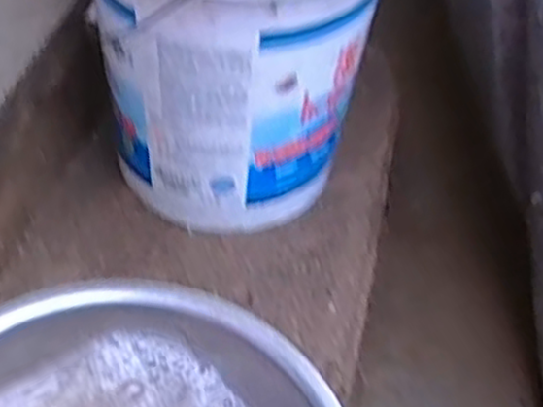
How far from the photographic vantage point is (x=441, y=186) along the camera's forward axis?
1.15 m

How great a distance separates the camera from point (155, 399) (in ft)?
2.17

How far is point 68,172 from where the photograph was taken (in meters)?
0.88

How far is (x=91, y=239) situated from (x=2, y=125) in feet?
0.64

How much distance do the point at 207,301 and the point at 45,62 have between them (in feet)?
0.93

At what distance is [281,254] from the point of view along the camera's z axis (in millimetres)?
840

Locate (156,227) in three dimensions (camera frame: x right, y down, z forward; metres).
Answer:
(-0.131, 0.028, 0.848)

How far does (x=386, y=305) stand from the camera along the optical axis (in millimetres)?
968

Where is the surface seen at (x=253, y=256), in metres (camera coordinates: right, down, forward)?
(-0.022, 0.059, 0.833)

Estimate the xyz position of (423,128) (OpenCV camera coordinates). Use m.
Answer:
(0.222, -0.111, 1.160)

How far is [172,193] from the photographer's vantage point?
2.678ft

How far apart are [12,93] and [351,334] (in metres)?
0.41

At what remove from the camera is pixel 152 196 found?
845mm

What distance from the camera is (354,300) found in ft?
2.67

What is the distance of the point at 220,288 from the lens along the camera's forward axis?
2.605 feet

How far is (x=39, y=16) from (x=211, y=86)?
0.628 ft

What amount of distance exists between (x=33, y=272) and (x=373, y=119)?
0.46 metres
